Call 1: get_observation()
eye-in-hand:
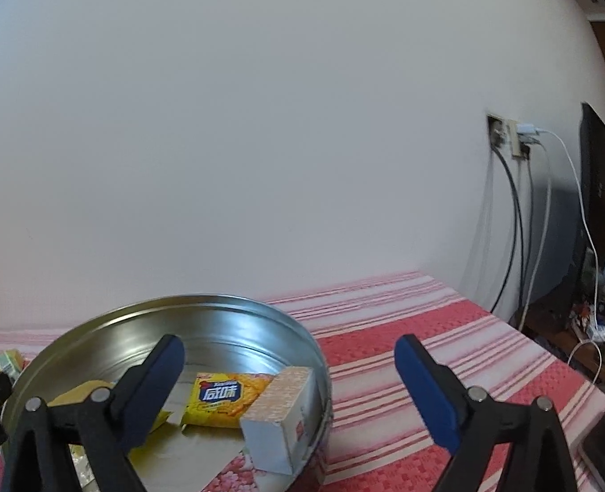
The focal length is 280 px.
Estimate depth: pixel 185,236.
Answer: 34.5 centimeters
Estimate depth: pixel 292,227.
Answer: 38.4 centimeters
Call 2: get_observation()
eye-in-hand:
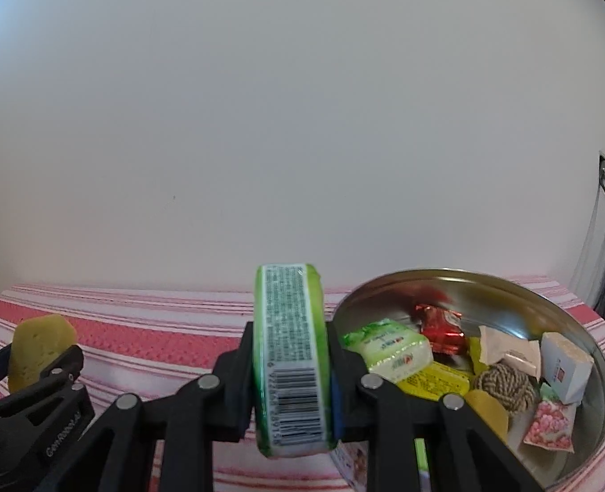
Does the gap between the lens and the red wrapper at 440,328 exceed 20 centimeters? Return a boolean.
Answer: true
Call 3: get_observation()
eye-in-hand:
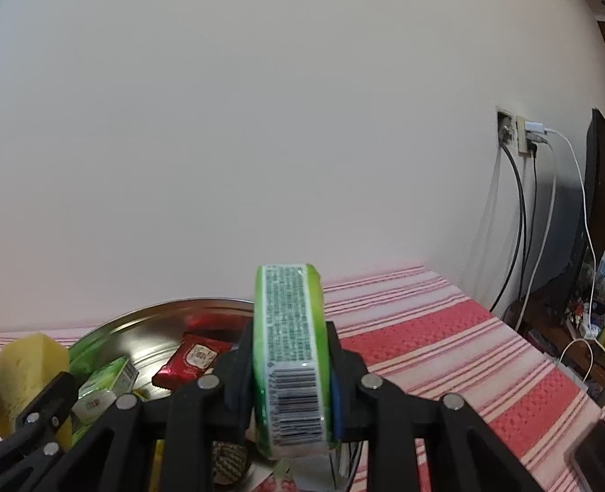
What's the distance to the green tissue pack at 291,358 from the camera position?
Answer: 9.1 centimeters
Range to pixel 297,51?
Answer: 28.6 centimeters
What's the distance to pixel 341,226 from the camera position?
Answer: 39.4 centimeters
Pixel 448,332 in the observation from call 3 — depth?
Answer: 28.7 centimeters
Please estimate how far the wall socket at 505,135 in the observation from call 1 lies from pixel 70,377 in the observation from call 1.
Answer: 81.7 centimeters
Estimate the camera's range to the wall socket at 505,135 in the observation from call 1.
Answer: 45.0 centimeters
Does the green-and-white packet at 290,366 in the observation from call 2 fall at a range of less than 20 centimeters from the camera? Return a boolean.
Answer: true
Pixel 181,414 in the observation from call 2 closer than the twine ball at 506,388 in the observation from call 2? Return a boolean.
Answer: true
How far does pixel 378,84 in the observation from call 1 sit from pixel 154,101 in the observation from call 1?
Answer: 31.9 centimeters
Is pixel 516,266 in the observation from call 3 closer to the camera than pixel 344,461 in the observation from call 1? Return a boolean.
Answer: false
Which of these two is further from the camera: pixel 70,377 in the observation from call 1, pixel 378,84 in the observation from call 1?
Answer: pixel 378,84 in the observation from call 1
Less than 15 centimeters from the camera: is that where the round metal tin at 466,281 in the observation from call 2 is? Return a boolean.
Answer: false
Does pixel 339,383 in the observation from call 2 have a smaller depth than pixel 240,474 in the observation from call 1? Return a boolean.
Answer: true
